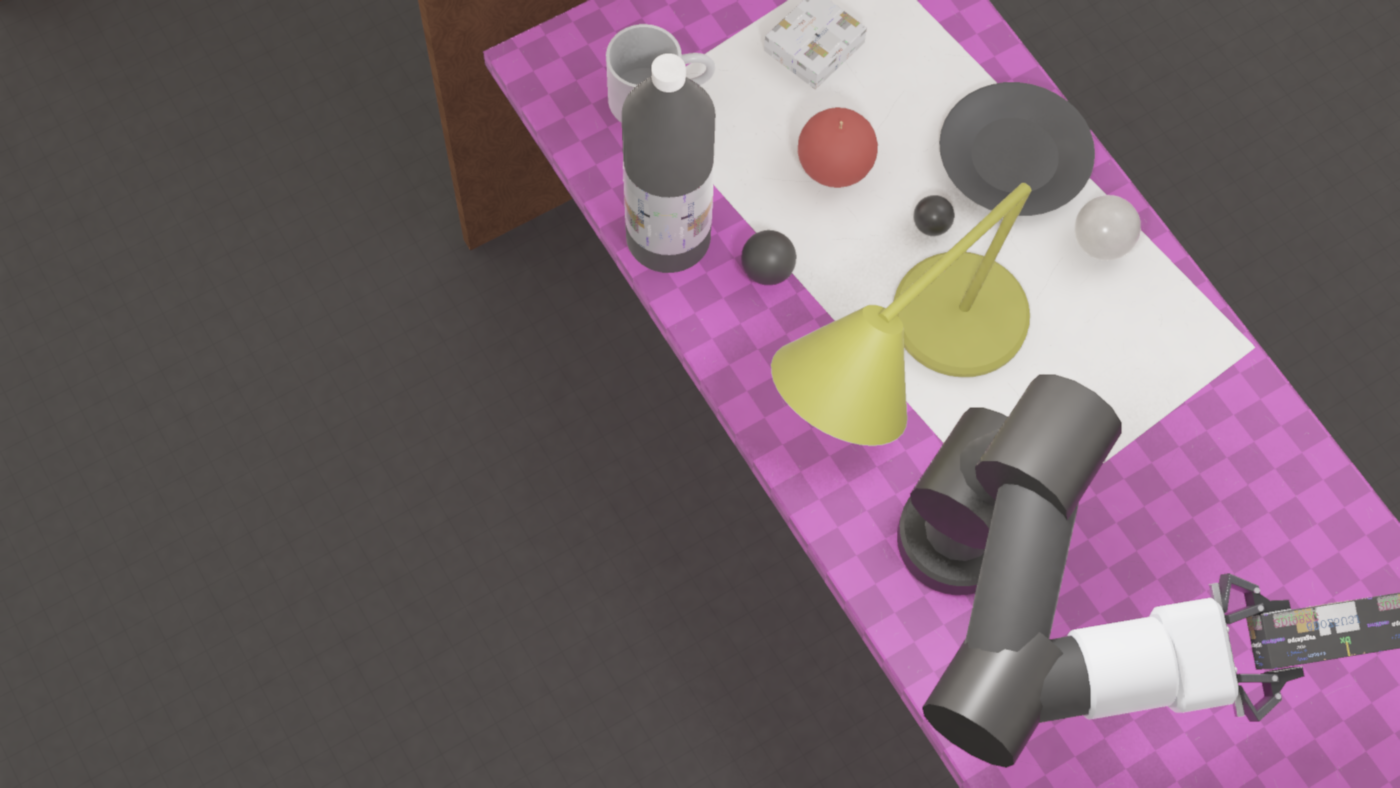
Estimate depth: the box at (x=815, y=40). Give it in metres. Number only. 2.18
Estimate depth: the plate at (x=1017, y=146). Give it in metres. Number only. 2.15
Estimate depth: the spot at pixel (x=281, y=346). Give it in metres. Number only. 2.78
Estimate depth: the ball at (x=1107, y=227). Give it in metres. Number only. 2.05
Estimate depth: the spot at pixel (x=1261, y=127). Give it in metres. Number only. 2.94
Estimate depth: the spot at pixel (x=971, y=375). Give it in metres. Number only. 2.04
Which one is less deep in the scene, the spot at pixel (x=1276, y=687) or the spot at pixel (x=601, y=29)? spot at pixel (x=1276, y=687)
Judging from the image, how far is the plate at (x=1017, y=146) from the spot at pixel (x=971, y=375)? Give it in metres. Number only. 0.28
